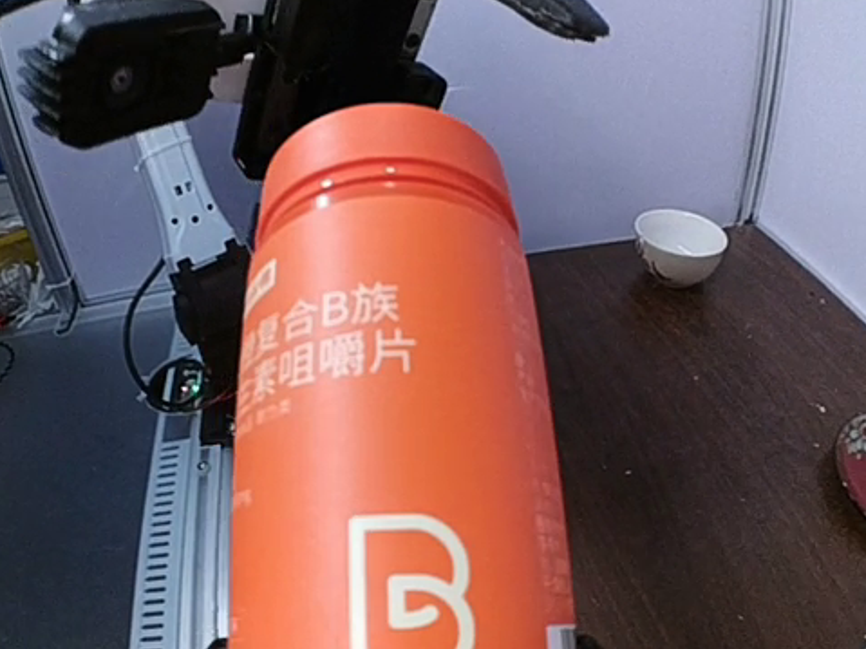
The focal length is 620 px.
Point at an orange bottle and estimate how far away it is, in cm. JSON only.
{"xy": [404, 635], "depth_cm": 6.3}
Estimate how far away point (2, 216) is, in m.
0.813
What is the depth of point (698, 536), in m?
0.431
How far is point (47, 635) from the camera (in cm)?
39.4
